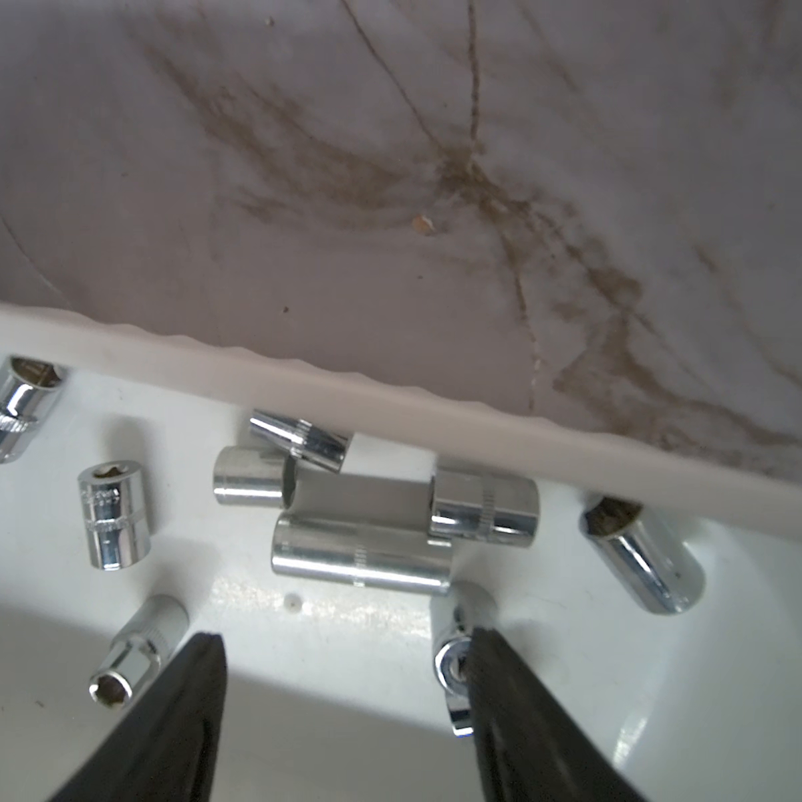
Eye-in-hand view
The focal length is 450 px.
- If a pointer landed on the short socket at (110, 482) when it was meant for the long chrome socket at (649, 558), which direction would correct it, right or left?
- Right.
- Suppose the short socket at (110, 482) is pushed on its left side, camera view. Does it slide toward the long chrome socket at (649, 558)?
- Yes.
